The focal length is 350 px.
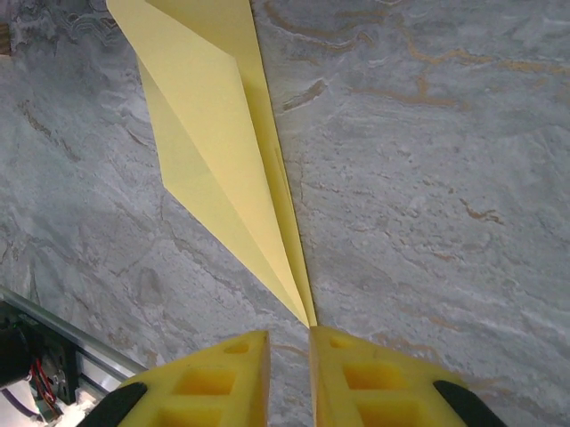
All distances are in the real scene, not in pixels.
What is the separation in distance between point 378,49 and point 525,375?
136 millimetres

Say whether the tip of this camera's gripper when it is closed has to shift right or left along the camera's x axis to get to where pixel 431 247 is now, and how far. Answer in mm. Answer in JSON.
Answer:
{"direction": "right", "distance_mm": 57}

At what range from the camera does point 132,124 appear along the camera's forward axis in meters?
0.24

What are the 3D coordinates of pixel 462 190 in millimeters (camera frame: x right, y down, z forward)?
(66, -9, 129)

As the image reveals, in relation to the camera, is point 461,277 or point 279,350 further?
point 279,350

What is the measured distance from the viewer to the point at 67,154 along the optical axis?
301 millimetres

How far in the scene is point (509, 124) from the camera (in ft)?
0.39

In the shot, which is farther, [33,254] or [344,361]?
[33,254]

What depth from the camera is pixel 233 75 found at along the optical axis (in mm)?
157

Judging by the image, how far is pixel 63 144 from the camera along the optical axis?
11.88 inches

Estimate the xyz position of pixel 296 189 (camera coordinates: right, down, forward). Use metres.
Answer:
(0.005, -0.012, 0.171)

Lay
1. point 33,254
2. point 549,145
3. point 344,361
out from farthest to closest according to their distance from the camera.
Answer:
point 33,254
point 549,145
point 344,361

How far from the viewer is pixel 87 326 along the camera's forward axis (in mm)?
328

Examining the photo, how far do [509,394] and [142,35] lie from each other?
234 millimetres

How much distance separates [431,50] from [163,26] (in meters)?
0.13

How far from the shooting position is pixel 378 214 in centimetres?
15.0

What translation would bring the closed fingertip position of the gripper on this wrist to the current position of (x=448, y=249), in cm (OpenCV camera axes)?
(6.2, -2.1, 4.2)

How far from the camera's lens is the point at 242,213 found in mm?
183

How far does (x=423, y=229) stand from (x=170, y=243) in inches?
6.49

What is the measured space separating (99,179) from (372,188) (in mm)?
226

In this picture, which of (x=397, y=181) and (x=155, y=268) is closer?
(x=397, y=181)

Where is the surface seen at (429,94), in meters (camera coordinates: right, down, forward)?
(0.054, -0.045, 0.131)

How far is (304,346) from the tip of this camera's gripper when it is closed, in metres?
0.10

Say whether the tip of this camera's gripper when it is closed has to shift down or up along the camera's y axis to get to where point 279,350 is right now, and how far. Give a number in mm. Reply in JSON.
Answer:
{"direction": "down", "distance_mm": 41}

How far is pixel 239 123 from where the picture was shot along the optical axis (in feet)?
0.54

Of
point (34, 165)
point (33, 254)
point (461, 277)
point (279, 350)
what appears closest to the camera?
point (461, 277)

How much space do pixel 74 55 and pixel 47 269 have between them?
0.730ft
